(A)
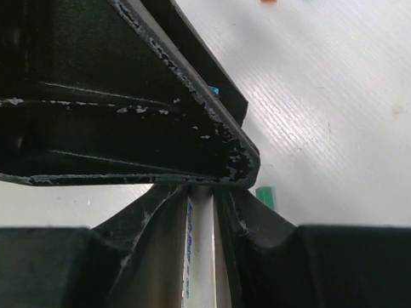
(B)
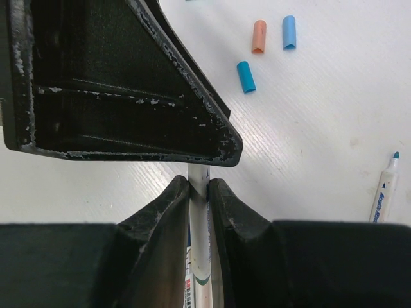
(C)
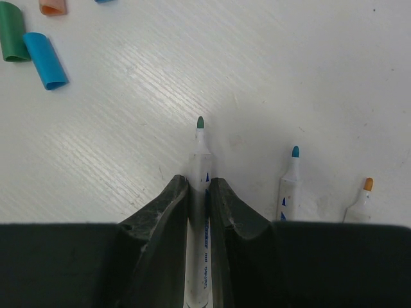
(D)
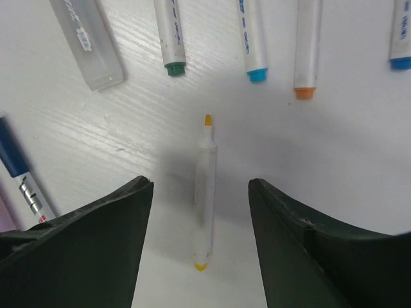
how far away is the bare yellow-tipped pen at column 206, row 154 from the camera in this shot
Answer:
Approx. 168 mm
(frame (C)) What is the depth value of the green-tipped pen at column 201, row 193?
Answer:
Approx. 136 mm
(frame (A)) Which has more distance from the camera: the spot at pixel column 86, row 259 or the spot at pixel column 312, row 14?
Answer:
The spot at pixel column 312, row 14
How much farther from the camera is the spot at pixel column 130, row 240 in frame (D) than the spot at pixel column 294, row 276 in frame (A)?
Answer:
73 mm
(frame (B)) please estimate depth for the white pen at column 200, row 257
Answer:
Approx. 161 mm
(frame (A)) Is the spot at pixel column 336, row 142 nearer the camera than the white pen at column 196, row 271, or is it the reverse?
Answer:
The white pen at column 196, row 271
